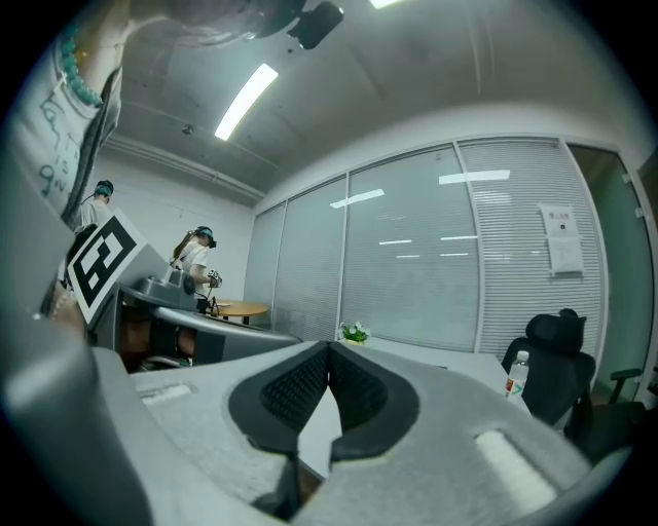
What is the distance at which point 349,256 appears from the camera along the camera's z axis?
4.822 feet

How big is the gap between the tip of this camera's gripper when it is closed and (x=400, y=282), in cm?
116.8

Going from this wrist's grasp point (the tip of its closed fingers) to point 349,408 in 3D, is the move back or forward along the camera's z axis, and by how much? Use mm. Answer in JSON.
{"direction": "back", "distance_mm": 36}

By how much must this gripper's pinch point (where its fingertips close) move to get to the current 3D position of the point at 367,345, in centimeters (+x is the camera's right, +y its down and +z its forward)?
(25.9, 49.1, 86.0)

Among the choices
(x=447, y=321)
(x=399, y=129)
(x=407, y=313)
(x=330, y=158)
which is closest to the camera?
(x=447, y=321)

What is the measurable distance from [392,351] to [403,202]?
3.792ft

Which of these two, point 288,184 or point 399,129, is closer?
point 399,129

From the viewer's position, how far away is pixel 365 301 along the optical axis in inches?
50.81

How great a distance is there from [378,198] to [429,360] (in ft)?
4.384

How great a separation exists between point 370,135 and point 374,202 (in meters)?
1.011

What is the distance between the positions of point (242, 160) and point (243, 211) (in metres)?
1.113

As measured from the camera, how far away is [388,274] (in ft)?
3.961

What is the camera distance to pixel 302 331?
1.672m

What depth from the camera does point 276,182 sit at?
2732mm

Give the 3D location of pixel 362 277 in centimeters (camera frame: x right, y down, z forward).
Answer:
(28.4, 11.2, 134.5)

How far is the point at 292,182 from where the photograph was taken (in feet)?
7.693

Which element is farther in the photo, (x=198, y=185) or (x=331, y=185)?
(x=198, y=185)

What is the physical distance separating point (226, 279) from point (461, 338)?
3336mm

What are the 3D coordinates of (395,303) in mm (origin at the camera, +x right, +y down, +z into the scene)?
(503, 297, 1130)

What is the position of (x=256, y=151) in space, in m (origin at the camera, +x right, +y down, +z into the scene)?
(-1.541, -2.385, 2.648)

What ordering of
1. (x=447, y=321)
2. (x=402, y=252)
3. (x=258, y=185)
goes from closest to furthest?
(x=447, y=321) < (x=402, y=252) < (x=258, y=185)

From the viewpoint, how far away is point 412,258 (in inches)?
43.41

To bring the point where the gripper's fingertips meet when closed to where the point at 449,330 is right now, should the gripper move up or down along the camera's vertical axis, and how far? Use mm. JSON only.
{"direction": "down", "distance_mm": 388}

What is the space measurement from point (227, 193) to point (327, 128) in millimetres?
2292

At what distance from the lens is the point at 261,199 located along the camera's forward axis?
9.744ft

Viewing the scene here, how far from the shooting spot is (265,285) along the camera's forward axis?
230.3 centimetres

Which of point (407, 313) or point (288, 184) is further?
point (288, 184)
